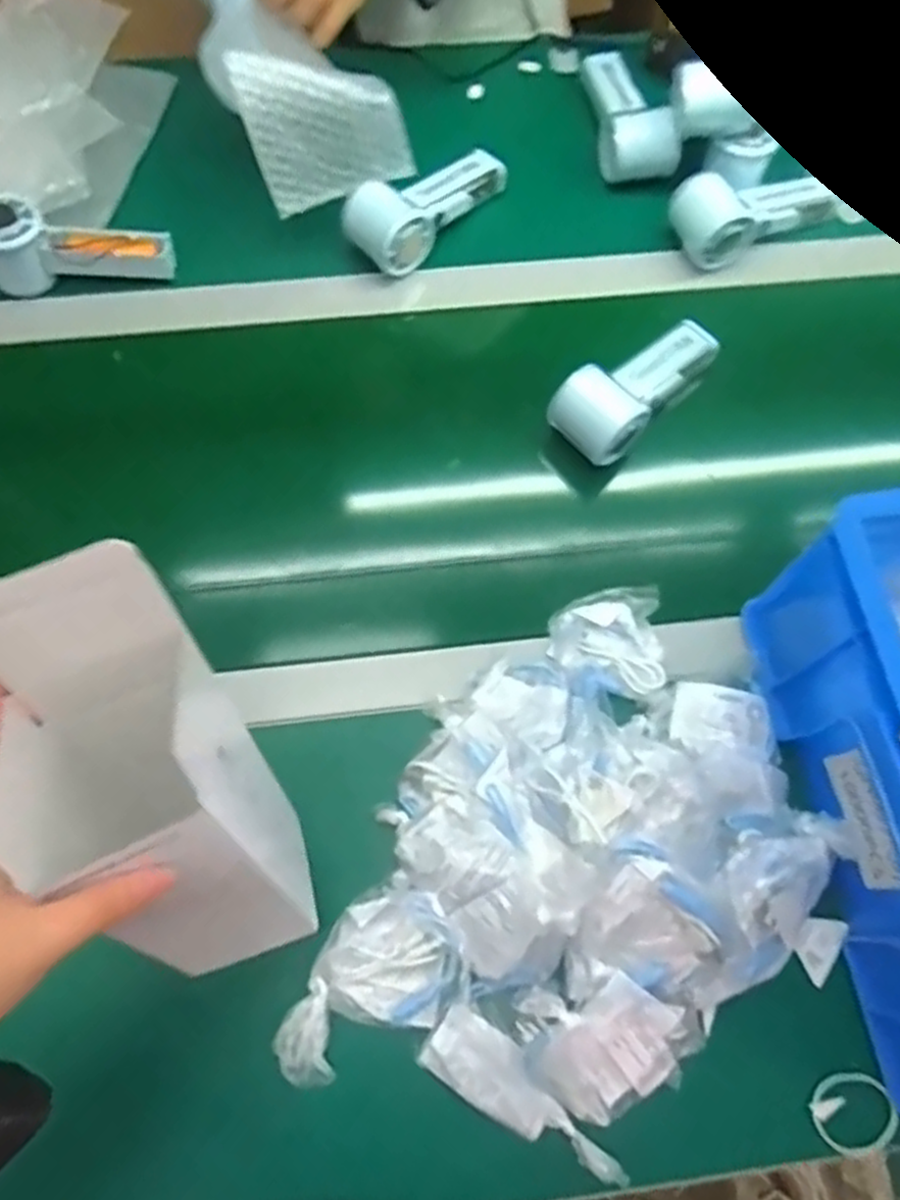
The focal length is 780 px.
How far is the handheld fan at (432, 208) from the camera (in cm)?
69.3
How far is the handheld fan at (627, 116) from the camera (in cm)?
73.9
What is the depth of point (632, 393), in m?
0.608
